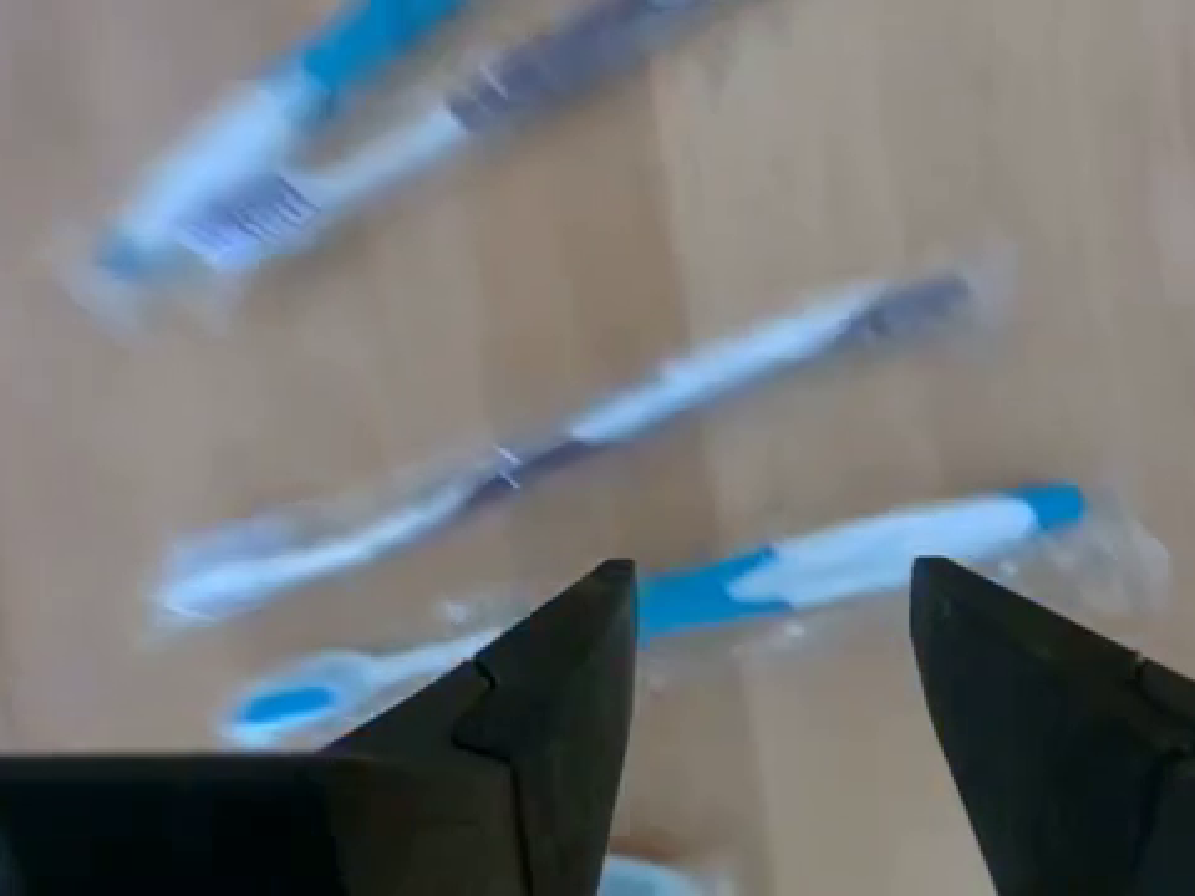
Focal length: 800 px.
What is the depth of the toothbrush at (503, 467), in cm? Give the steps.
Actual size ≈ 19.8 cm
Endpoints: (157, 599), (972, 290)
Size in pixels = √((972 - 157)² + (599 - 290)²) = 872 px
Distance = focal length × actual size / size in pixels = 800 × 19.8 / 872 = 18.2 cm
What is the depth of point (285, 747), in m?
0.188
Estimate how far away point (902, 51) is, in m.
0.162
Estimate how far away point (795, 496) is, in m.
0.165
